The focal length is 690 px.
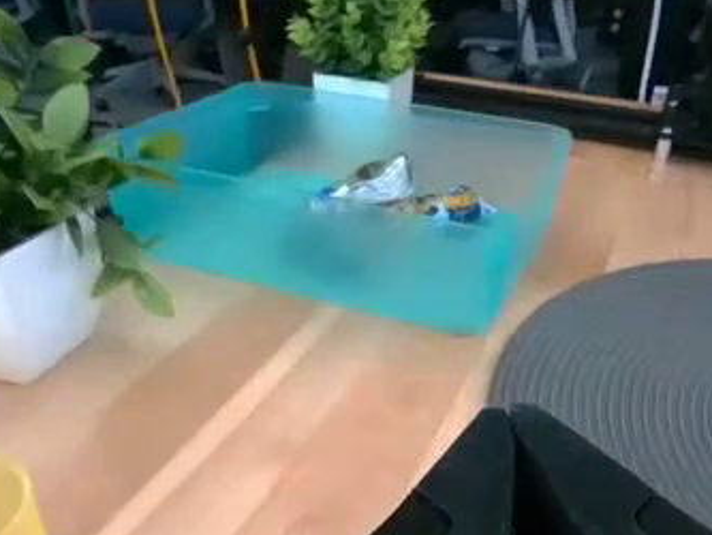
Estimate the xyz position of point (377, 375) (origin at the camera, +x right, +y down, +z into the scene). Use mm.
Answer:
(11, 53, 339)

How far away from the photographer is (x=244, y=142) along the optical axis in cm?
56.2

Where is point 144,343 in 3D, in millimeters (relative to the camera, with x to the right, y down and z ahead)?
(-107, 40, 364)

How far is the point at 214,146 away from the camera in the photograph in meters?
0.53

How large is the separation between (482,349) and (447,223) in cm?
7.0

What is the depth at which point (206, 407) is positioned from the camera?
31.9 centimetres

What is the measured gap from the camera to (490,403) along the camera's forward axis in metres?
0.32

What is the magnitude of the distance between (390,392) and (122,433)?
120mm

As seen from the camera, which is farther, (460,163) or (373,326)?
(460,163)

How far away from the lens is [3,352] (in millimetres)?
322

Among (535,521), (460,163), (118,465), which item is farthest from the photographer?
(460,163)

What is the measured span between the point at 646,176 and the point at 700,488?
1.242 ft

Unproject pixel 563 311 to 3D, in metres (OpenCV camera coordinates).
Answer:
(0.119, 0.025, 0.388)

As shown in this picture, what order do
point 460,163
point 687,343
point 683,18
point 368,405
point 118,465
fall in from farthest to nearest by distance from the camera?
1. point 683,18
2. point 460,163
3. point 687,343
4. point 368,405
5. point 118,465

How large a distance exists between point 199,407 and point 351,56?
0.34 m

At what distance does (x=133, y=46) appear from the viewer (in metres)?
4.00

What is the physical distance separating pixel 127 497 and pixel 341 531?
8.5cm

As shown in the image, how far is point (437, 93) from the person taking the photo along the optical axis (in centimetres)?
75.8

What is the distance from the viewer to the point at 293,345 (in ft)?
1.19

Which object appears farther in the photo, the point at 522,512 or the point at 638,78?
the point at 638,78

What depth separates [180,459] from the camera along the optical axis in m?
0.29

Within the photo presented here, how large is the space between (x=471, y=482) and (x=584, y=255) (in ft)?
1.33

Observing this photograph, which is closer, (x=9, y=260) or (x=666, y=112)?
(x=9, y=260)
